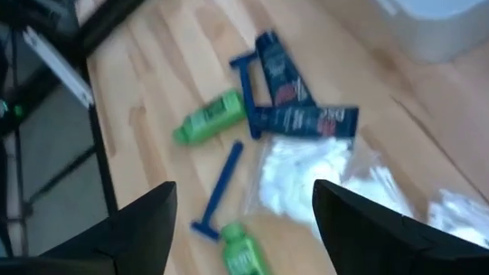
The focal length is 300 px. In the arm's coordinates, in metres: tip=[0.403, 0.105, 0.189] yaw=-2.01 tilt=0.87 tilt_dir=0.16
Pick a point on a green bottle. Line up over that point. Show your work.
Green bottle: at (246, 265)
Spot straight below the gripper: (354, 226)
Error right in the image ≈ -0.096 m
Error up in the image ≈ -0.035 m
Image right, in the arm's axes = (cos(yaw), sin(yaw)) = (cos(-2.01), sin(-2.01)) = (-0.425, -0.905)
Image up, in the arm's axes = (-sin(yaw), cos(yaw)) = (0.905, -0.425)
Move = error right × image right + error up × image up = -0.096 × (-0.425, -0.905) + (-0.035) × (0.905, -0.425) = (0.009, 0.102) m
Goal = tip + move = (0.403, 0.105) + (0.009, 0.102) = (0.412, 0.207) m
Distance to move = √(0.009² + 0.102²) = 0.102 m
Lined up before moving (within 0.02 m)? 0.102 ≥ 0.02, so no
